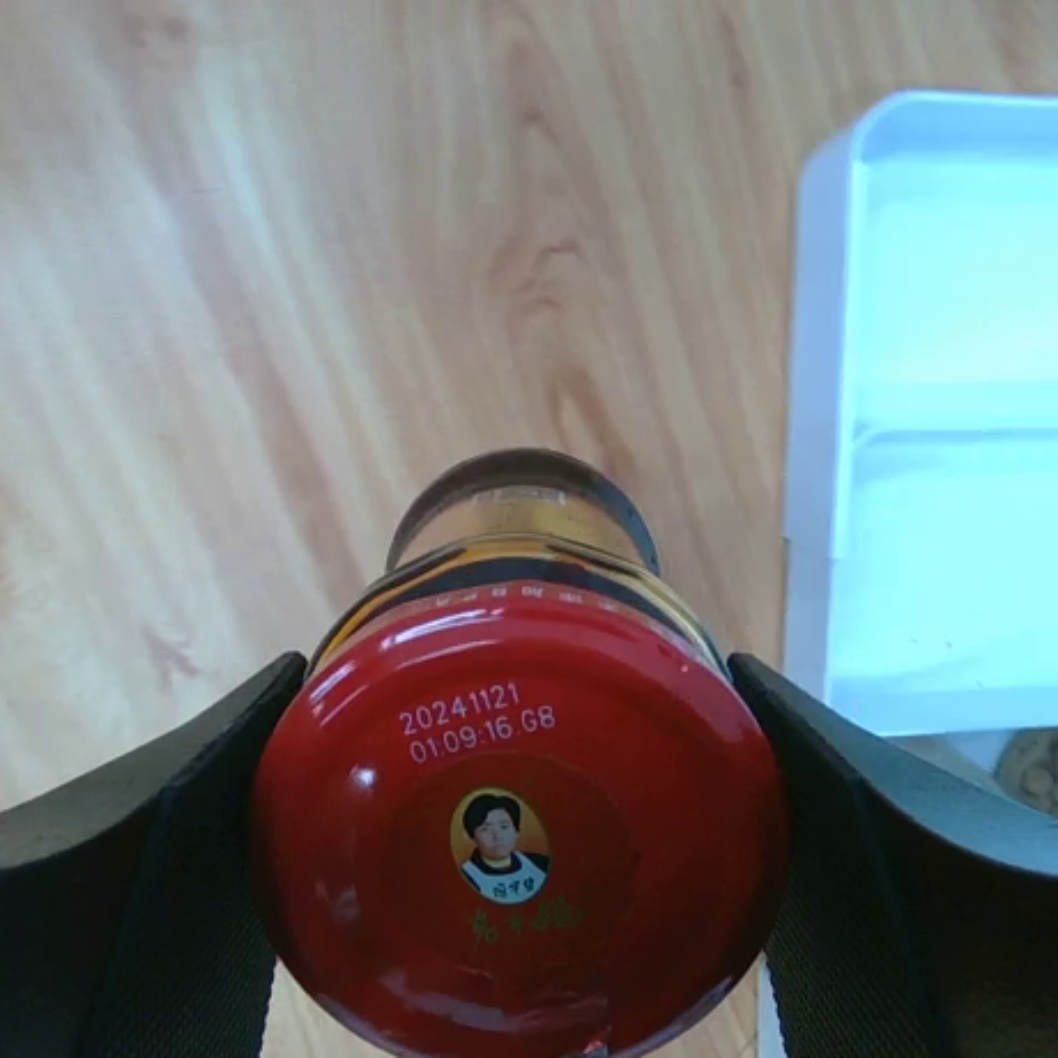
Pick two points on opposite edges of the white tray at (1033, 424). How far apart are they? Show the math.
Physical size ≈ 21.3 cm
Edges: (1030, 100), (1030, 723)
Apparent size = 723 − 100 = 623 px
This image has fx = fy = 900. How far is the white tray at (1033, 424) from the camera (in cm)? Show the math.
Depth = focal length × physical size / apparent size = 900 × 21.3 / 623 = 30.8 cm
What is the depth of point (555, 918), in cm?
10.3
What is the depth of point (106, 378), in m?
0.279
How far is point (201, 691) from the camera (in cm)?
30.3
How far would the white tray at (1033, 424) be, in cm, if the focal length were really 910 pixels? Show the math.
Depth = focal length × physical size / apparent size = 910 × 21.3 / 623 = 31.1 cm
